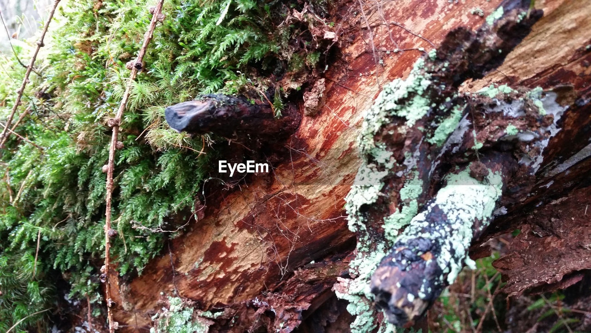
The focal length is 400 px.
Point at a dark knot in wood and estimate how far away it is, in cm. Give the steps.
Position in the image: (230, 118)
Endpoints: (164, 113), (299, 122)
Size in pixels = sqrt((299 - 164)^2 + (122 - 113)^2) = 135 px
Physical size ≈ 7.0 cm
Depth = focal length * physical size / size in pixels = 400 * 7.0 / 135 = 20.7 cm
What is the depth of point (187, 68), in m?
0.235
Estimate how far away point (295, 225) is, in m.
0.239
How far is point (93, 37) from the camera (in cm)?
27.6
